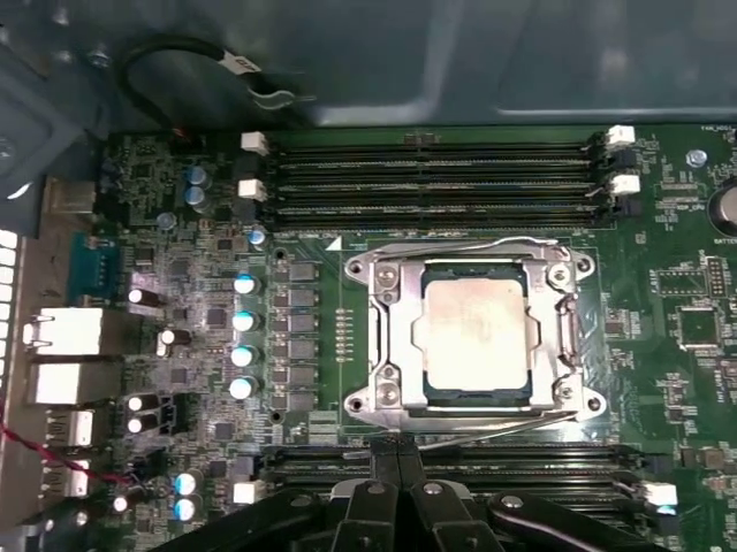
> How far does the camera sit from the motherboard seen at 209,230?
19.5 centimetres
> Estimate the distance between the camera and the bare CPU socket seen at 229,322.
No bare CPU socket in this image
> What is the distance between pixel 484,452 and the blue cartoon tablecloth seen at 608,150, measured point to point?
Not found
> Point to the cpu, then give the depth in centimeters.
475,334, 17.7 centimetres
